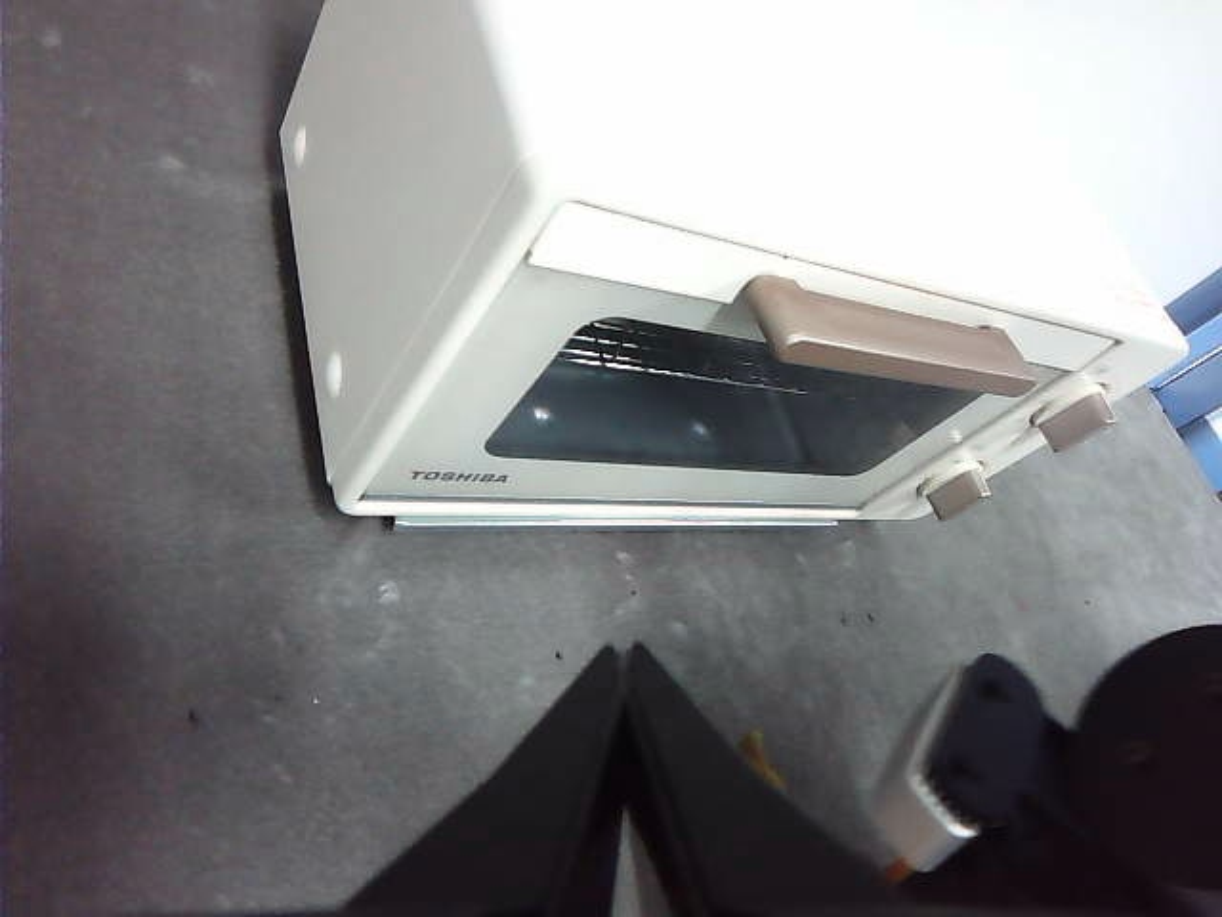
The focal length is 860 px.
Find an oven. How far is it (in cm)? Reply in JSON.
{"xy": [442, 325], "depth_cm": 25.6}
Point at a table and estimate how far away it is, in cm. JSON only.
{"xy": [174, 575], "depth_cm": 31.5}
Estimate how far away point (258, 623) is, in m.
0.32
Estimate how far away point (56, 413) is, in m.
0.32
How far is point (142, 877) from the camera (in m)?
0.26
